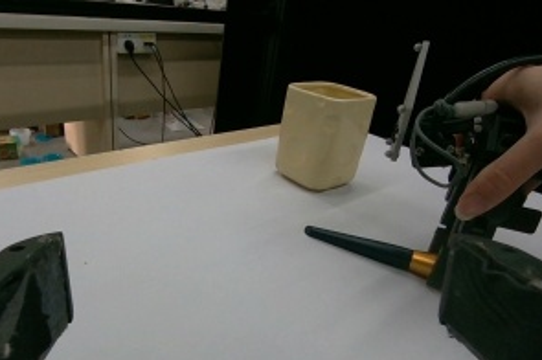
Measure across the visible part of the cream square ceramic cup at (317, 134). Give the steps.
Real size ≈ 9.7 cm
Opposite edges: (280, 125), (362, 146)
Apparent size = √((362 − 280)² + (146 − 125)²) = 85 px
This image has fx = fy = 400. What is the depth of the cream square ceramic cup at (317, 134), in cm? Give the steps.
Depth = focal length × real size / apparent size = 400 × 9.7 / 85 = 45.6 cm
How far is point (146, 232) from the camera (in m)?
0.446
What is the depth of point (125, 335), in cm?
31.2
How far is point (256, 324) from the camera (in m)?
0.296
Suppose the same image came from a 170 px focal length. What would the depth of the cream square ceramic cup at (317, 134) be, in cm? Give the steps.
Depth = focal length × real size / apparent size = 170 × 9.7 / 85 = 19.4 cm
